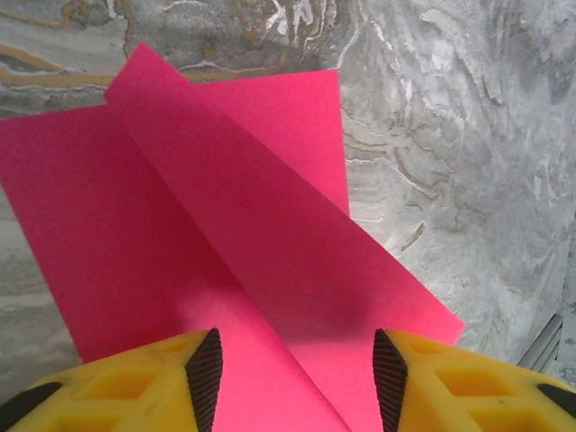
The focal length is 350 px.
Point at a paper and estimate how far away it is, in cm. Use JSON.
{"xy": [112, 207], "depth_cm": 7.9}
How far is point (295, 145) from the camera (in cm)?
10.9
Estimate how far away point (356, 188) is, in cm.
14.2
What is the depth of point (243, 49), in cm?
9.8
